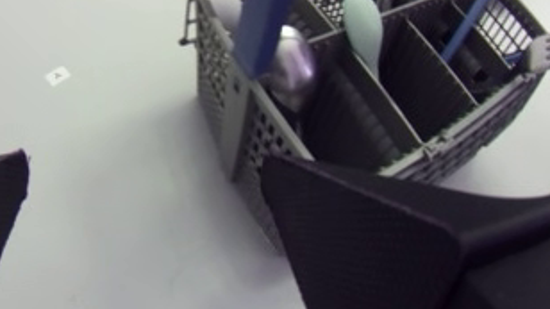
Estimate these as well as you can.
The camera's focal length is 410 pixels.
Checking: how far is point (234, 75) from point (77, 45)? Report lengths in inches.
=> ~7.6 in
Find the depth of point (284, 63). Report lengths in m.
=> ~0.201 m
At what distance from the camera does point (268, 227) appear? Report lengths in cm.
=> ~25.7 cm
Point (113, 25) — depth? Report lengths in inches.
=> ~12.7 in
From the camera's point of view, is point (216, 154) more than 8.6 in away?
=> yep
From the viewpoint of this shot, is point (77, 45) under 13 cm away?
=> nope
